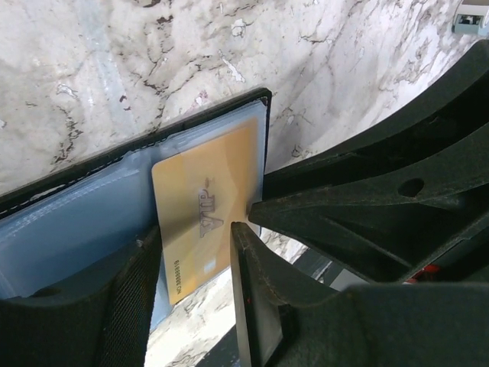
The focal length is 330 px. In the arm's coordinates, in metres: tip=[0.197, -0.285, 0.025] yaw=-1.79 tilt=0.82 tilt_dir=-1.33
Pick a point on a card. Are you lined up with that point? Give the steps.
Card: pixel (205, 210)
Where the gripper would land if lowered vertically: (186, 222)
Gap right in the image ≈ 0.012 m
Gap up in the image ≈ 0.002 m
Image right, in the arm's axes = (cos(yaw), sin(yaw)) = (cos(-1.79), sin(-1.79)) = (-0.217, -0.976)
Image up, in the arm's axes = (-sin(yaw), cos(yaw)) = (0.976, -0.217)
Move = gap right × image right + gap up × image up = 0.012 × (-0.217, -0.976) + 0.002 × (0.976, -0.217) = (-0.001, -0.012) m
Target = tip + move = (0.197, -0.285) + (-0.001, -0.012) = (0.196, -0.297) m
Distance to move = √((-0.001)² + (-0.012)²) = 0.012 m
Lined up (within 0.02 m)? 0.012 < 0.02, so yes
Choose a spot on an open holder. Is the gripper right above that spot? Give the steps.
Open holder: pixel (114, 156)
Where the gripper would land if lowered vertically: (186, 222)
Gap right in the image ≈ -0.026 m
Gap up in the image ≈ 0.040 m
Image right, in the arm's axes = (cos(yaw), sin(yaw)) = (cos(-1.79), sin(-1.79)) = (-0.217, -0.976)
Image up, in the arm's axes = (-sin(yaw), cos(yaw)) = (0.976, -0.217)
Move = gap right × image right + gap up × image up = -0.026 × (-0.217, -0.976) + 0.040 × (0.976, -0.217) = (0.045, 0.017) m
Target = tip + move = (0.197, -0.285) + (0.045, 0.017) = (0.242, -0.268) m
Distance to move = √(0.045² + 0.017²) = 0.048 m
Lined up (within 0.02 m)? 0.048 ≥ 0.02, so no
